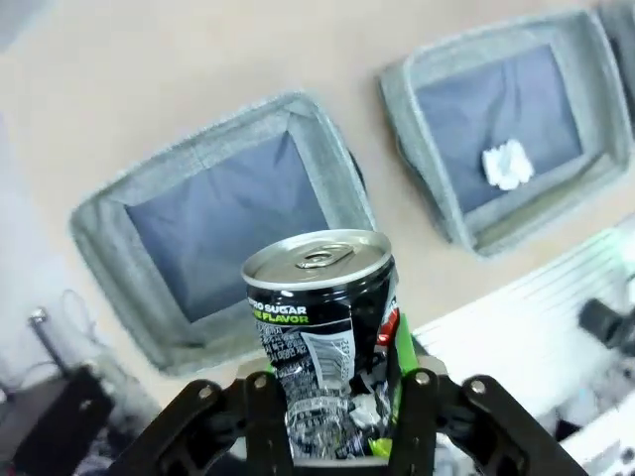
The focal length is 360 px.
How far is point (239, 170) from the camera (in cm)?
37.2
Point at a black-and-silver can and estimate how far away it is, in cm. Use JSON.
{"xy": [320, 287], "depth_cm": 10.5}
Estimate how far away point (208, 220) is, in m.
0.388
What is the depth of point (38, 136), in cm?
34.7
